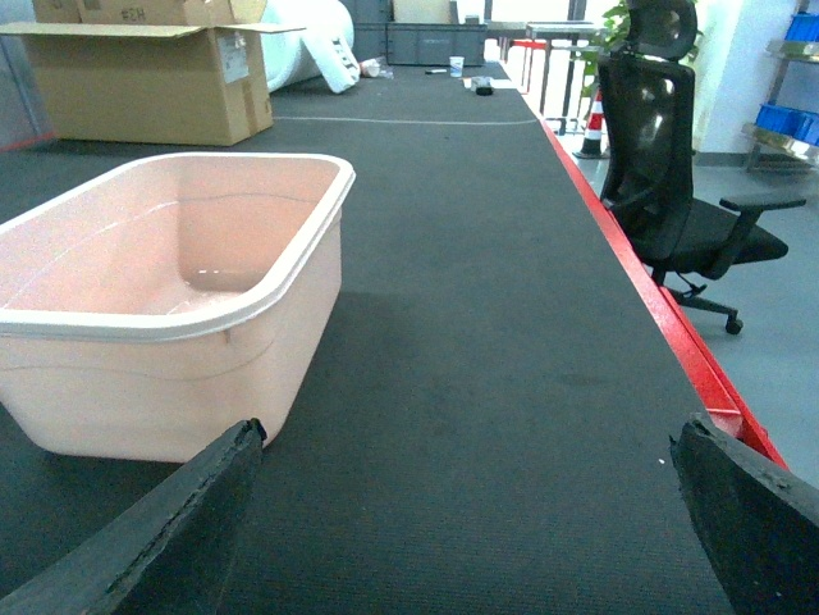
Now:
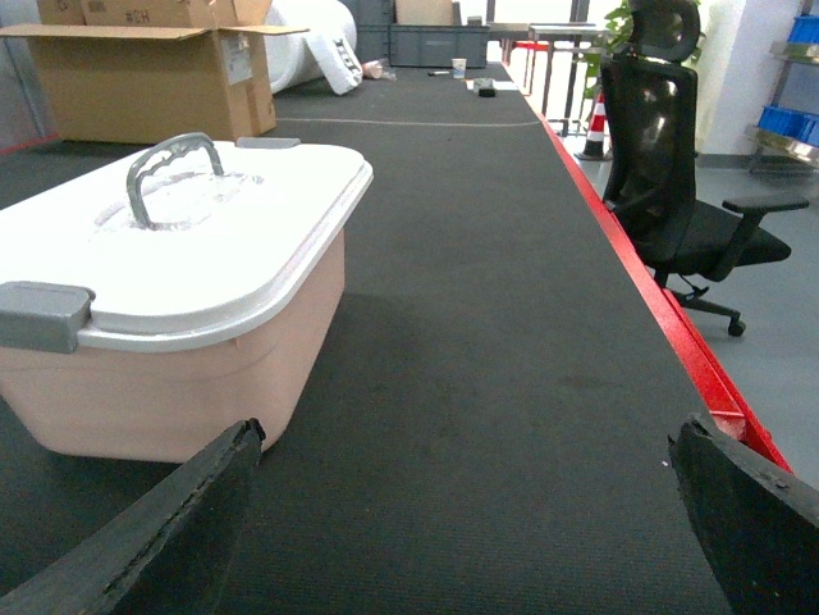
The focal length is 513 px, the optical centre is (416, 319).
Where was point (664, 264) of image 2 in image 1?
[662, 262]
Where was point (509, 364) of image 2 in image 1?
[506, 362]
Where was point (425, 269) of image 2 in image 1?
[422, 268]
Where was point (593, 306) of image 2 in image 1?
[590, 304]
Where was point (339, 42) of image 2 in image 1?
[336, 41]
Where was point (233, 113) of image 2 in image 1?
[230, 111]
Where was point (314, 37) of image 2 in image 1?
[310, 36]
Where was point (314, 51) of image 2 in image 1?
[311, 50]
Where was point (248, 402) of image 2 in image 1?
[245, 401]
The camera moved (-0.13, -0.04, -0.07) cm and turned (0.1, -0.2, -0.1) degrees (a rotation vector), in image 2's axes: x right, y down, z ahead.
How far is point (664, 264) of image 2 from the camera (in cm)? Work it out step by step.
Same point in image 1: (662, 262)
Lens distortion: small
With the camera's turn undone = (662, 262) rotated by (-0.1, 0.2, 0.1) degrees = (664, 263)
Shift in y = 263 - 264 = -1 px, too small to triangulate
Depth ≈ 163.5 cm
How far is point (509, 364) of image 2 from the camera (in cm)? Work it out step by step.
Same point in image 1: (506, 362)
Lens distortion: small
With the camera's turn undone = (506, 362) rotated by (-0.1, 0.2, 0.1) degrees = (508, 363)
Shift in x = 508 - 509 = -1 px, too small to triangulate
Depth ≈ 48.3 cm
